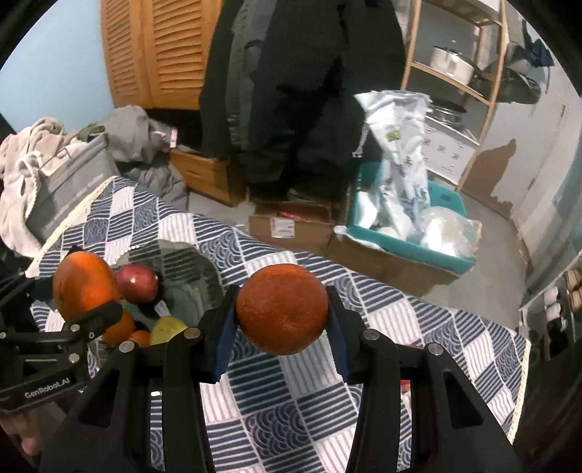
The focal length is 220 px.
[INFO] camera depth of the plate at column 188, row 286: 33.2 cm.
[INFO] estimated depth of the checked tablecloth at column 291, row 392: 23.5 cm.
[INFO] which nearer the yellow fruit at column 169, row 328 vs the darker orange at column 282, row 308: The darker orange.
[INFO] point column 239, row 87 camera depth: 44.3 cm.
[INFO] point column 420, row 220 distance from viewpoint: 45.9 cm.
